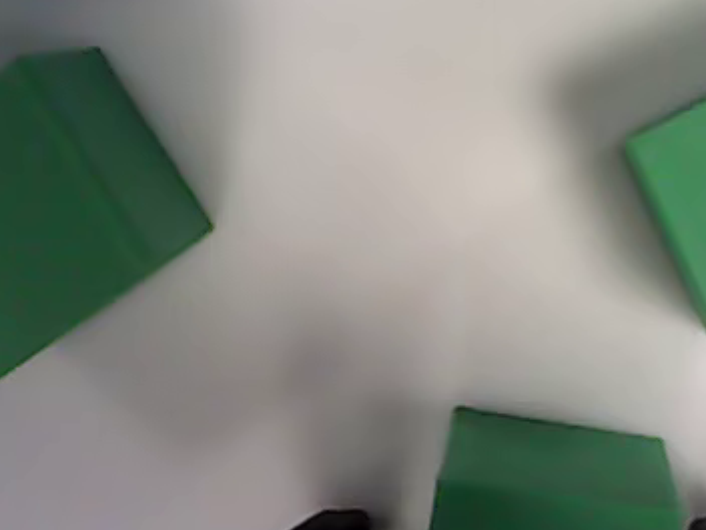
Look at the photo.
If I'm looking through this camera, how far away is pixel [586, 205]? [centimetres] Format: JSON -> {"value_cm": 10.1}
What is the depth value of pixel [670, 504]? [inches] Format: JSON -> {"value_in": 3.5}
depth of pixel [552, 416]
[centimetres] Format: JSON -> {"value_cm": 10.4}
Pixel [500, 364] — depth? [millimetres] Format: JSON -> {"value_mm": 104}
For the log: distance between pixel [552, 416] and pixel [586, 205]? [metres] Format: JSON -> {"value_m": 0.020}
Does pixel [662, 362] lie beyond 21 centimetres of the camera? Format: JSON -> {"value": false}
